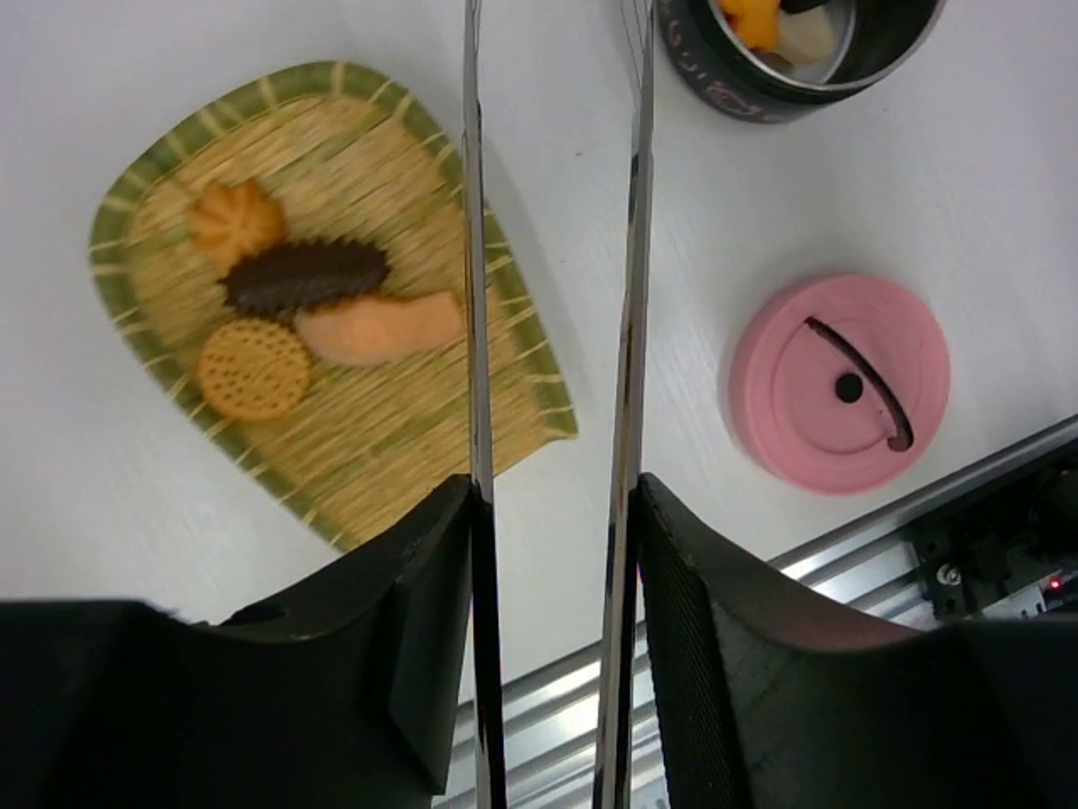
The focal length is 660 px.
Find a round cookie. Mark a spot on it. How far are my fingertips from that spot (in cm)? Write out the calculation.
Where the fingertips would meet: pixel (551, 490), depth ~ 14.9 cm
Round cookie: pixel (253, 371), depth ~ 30.1 cm
Ahead = object depth - fingertip depth = 30.1 - 14.9 = 15.2 cm
Right of the fingertips ~ -13.6 cm
Down from the fingertips ~ -3.5 cm
Straight-line distance = sqrt(ahead**2 + right**2 + down**2) = sqrt(15.2**2 + (-13.6)**2 + (-3.5)**2) = 20.7 cm
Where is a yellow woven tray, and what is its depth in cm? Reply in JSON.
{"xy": [334, 139], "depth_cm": 29.7}
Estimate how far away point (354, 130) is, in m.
0.295
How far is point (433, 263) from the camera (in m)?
0.318
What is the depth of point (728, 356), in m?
0.363
